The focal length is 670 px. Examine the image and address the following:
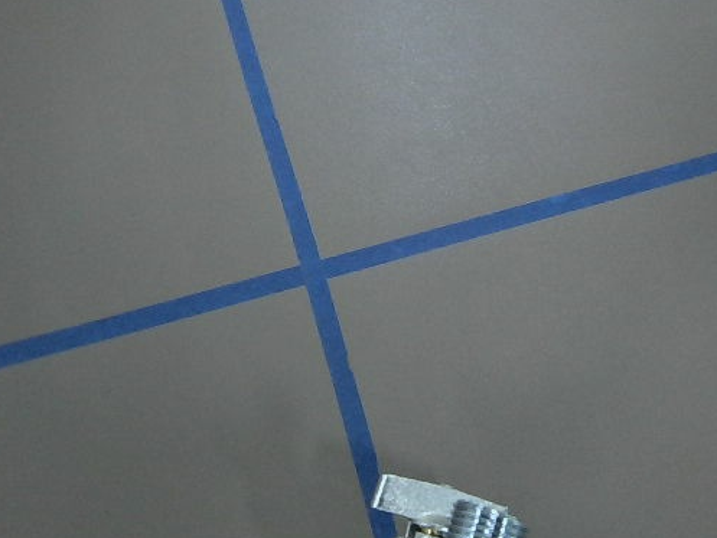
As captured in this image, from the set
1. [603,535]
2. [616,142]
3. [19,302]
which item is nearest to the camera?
[603,535]

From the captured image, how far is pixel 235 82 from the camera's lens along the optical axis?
0.34m

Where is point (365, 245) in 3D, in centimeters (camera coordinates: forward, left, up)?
(31.7, -0.4, 1.1)

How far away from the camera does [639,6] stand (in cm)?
35.9

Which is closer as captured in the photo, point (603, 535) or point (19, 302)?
point (603, 535)

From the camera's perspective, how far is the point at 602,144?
33.3 cm

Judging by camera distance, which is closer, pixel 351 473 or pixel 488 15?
pixel 351 473

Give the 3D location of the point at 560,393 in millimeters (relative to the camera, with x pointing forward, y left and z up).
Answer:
(297, -91, -56)

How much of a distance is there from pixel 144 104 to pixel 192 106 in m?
0.02

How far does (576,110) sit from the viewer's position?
1.112 ft

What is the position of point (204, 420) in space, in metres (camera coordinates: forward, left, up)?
(0.293, 0.066, -0.065)

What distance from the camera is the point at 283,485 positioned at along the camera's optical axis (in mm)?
285

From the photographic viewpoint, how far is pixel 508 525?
0.18 metres

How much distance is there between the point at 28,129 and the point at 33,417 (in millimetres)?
139

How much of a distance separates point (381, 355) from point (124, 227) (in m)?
0.13

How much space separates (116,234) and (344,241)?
0.11m

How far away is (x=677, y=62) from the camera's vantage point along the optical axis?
348mm

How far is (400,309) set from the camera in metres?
0.31

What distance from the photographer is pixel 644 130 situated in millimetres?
336

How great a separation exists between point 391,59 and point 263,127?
7.7cm

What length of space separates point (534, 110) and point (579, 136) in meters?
0.03

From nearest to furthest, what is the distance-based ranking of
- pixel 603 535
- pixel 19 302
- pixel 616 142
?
pixel 603 535 < pixel 19 302 < pixel 616 142
